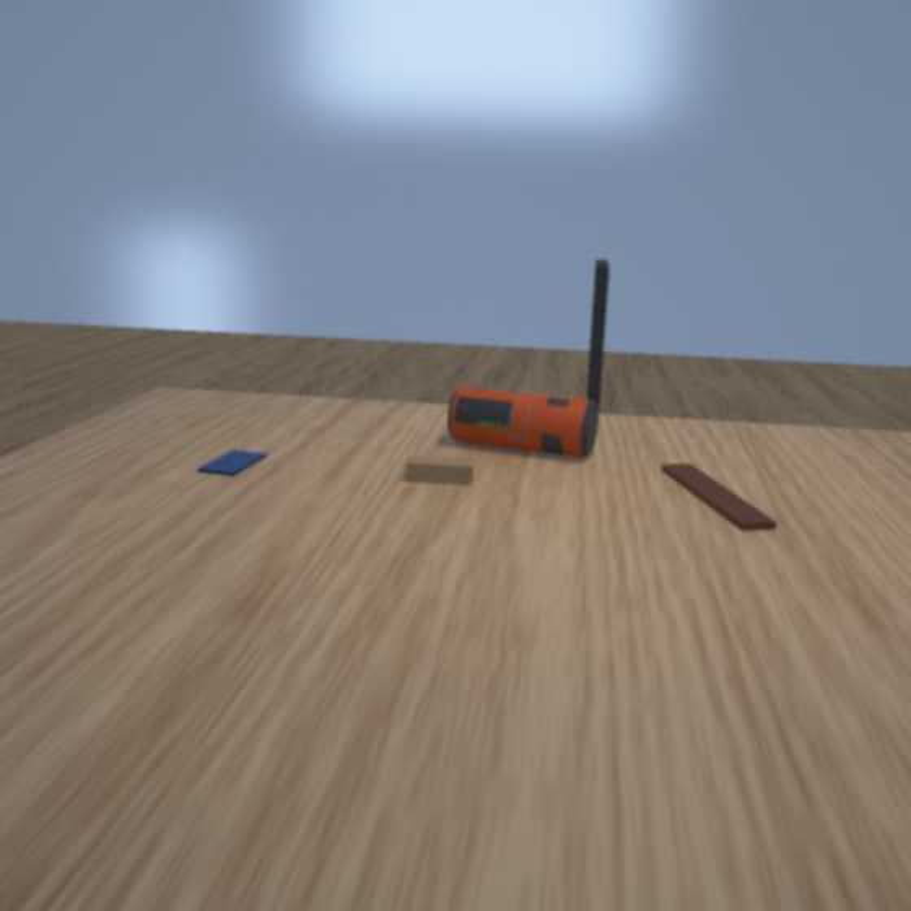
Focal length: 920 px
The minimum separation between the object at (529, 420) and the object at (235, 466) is 0.169 metres.
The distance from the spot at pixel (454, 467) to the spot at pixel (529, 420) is 0.112 metres.
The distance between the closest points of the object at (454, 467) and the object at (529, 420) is 0.079 metres.
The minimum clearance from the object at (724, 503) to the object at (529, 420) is 0.066 metres.
